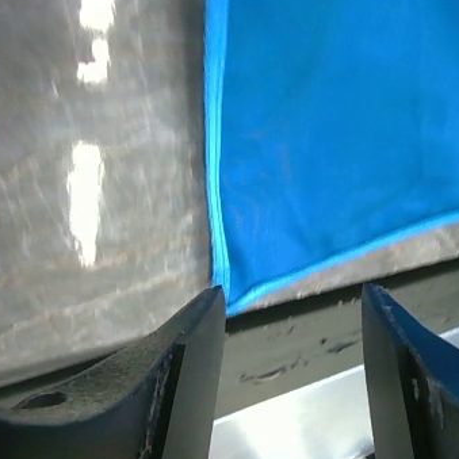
Robot self-check: advance 20 cm in gripper direction; still short of the cloth at (414, 58)? Reply YES or NO.
NO

Tell me the sideways distance I'd have to cover to line up with the cloth at (414, 58).
The left-right offset of the cloth at (414, 58) with respect to the end effector is 5.0 cm to the right.

